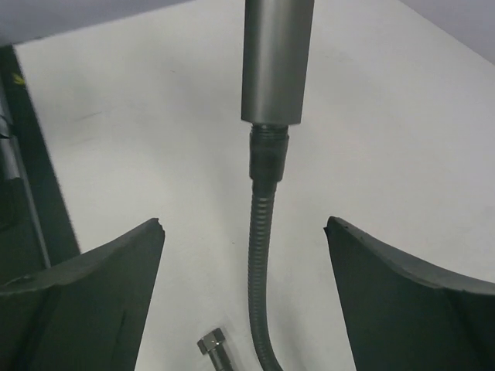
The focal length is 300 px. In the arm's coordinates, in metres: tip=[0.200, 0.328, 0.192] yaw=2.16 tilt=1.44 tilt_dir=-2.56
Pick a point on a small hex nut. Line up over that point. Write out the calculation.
Small hex nut: at (210, 341)
Spot straight below the gripper: (240, 301)
Offset right in the picture ≈ -0.026 m
Offset up in the picture ≈ -0.037 m
Picture right, in the arm's axes = (cos(yaw), sin(yaw)) = (cos(2.16), sin(2.16)) = (-0.556, 0.831)
Picture up, in the arm's axes = (-sin(yaw), cos(yaw)) = (-0.831, -0.556)
Move = offset right × picture right + offset up × picture up = -0.026 × (-0.556, 0.831) + (-0.037) × (-0.831, -0.556) = (0.045, -0.001) m
New position = tip + move = (0.200, 0.328) + (0.045, -0.001) = (0.245, 0.327) m
Distance to move = √(0.045² + (-0.001)²) = 0.045 m
Lined up already (within 0.02 m)? 0.045 ≥ 0.02, so no
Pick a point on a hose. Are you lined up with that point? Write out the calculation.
Hose: at (259, 255)
Spot straight below the gripper: (240, 301)
Offset right in the picture ≈ 0.010 m
Offset up in the picture ≈ 0.001 m
Picture right, in the arm's axes = (cos(yaw), sin(yaw)) = (cos(2.16), sin(2.16)) = (-0.556, 0.831)
Picture up, in the arm's axes = (-sin(yaw), cos(yaw)) = (-0.831, -0.556)
Move = offset right × picture right + offset up × picture up = 0.010 × (-0.556, 0.831) + 0.001 × (-0.831, -0.556) = (-0.006, 0.008) m
New position = tip + move = (0.200, 0.328) + (-0.006, 0.008) = (0.194, 0.336) m
Distance to move = √((-0.006)² + 0.008²) = 0.010 m
Lined up (within 0.02 m)? 0.010 < 0.02, so yes
